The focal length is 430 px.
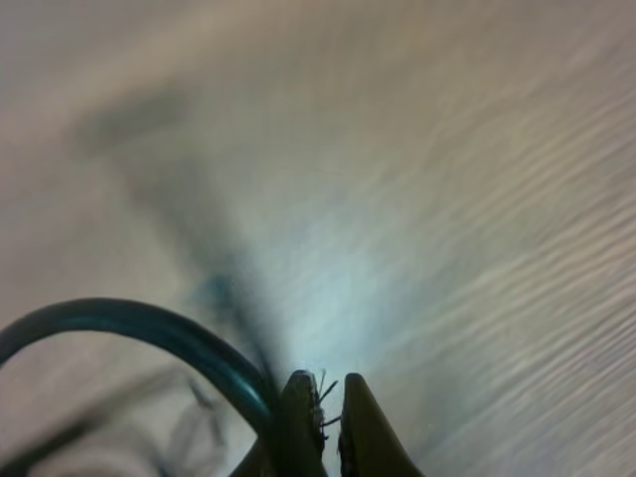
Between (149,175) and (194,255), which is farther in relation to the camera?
(149,175)

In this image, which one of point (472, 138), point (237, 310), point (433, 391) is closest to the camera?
point (433, 391)

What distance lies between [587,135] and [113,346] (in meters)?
0.42

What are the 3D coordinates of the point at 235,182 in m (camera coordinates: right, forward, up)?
(-0.068, 0.362, 0.047)

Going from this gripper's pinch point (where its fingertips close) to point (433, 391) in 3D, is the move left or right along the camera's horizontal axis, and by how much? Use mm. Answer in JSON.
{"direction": "right", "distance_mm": 79}

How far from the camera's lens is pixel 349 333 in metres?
0.32

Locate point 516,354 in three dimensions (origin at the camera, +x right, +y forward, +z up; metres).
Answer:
(0.145, 0.306, -0.085)

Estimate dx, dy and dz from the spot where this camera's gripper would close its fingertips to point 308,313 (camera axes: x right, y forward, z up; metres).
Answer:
(-0.012, 0.232, -0.022)

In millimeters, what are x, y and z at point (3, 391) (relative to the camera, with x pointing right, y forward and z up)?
(-232, 327, -113)

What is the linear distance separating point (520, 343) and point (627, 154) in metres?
0.19

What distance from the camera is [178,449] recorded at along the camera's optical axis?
302mm

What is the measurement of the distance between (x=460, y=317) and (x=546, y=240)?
0.09 metres

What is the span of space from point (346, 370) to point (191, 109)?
260mm

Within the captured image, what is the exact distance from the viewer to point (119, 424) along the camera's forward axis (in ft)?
1.02

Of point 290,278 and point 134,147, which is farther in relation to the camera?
point 134,147

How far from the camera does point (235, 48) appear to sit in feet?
1.32

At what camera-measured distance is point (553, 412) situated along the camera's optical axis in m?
0.29

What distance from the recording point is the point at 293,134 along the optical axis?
0.37 meters

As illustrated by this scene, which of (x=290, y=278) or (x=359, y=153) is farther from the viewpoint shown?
(x=359, y=153)

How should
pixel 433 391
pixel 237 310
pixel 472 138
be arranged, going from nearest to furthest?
pixel 433 391 < pixel 237 310 < pixel 472 138

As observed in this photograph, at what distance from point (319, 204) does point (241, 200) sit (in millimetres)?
65

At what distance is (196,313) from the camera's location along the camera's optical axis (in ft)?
1.09

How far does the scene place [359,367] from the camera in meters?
0.31

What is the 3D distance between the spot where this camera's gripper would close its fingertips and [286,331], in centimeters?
23.3

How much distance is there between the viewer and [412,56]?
0.39m

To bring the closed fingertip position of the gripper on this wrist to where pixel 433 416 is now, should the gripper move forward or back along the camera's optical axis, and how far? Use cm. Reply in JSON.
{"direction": "forward", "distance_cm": 20.4}

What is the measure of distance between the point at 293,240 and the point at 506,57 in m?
0.25
